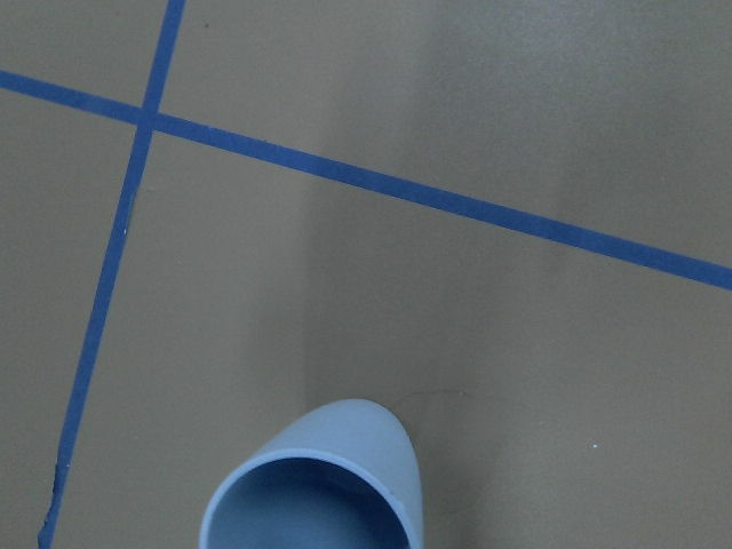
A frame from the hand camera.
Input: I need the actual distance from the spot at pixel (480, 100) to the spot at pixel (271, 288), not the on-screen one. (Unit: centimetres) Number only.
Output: 14.8
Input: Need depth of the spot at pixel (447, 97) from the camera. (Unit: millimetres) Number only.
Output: 270
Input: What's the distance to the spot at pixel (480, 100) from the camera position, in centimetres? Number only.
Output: 26.8
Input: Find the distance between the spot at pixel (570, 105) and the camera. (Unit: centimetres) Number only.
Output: 26.1
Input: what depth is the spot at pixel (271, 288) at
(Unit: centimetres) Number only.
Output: 29.1
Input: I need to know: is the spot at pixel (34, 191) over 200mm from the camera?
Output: Yes
